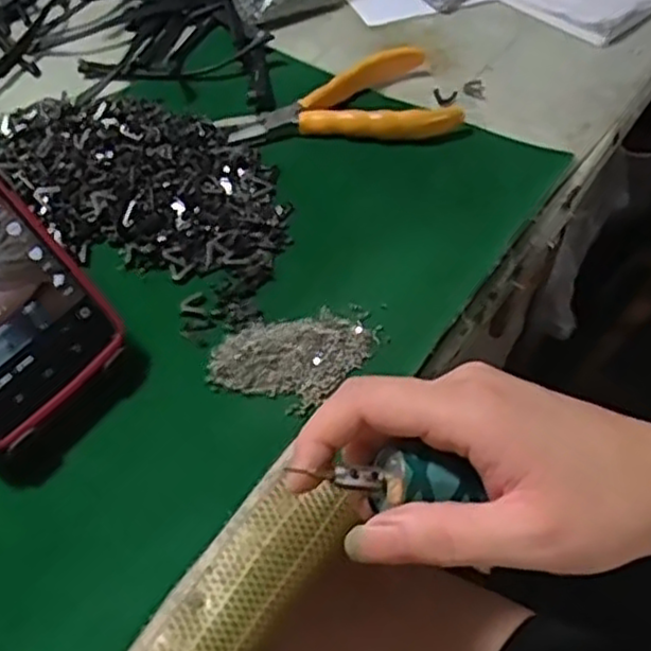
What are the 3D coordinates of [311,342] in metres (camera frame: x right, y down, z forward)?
(-0.007, 0.008, 0.357)

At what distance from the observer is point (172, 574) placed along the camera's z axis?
11.51 inches

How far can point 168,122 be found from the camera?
436 mm

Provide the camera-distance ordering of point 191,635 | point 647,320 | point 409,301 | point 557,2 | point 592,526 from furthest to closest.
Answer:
point 647,320, point 557,2, point 409,301, point 191,635, point 592,526

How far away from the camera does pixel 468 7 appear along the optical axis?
56.6cm

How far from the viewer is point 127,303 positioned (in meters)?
0.379

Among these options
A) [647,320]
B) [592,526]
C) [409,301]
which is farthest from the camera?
[647,320]

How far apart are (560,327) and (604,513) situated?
2.265ft

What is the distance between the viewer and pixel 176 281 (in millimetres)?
387

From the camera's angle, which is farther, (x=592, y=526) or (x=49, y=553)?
(x=49, y=553)

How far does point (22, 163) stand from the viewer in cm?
42.0

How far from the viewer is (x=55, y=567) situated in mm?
295

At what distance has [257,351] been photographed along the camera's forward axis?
0.351 m

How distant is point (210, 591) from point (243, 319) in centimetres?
13.2

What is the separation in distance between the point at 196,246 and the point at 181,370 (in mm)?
75

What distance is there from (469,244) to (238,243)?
0.119 metres

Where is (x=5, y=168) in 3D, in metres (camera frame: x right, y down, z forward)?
(-0.176, -0.087, 0.418)

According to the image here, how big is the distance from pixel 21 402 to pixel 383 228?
202mm

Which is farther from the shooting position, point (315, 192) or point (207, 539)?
point (315, 192)

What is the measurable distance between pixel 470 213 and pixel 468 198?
0.036ft

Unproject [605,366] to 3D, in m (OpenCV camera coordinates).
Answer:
(0.405, 0.059, 1.118)

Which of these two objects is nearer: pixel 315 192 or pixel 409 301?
pixel 409 301

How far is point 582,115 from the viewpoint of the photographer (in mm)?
490
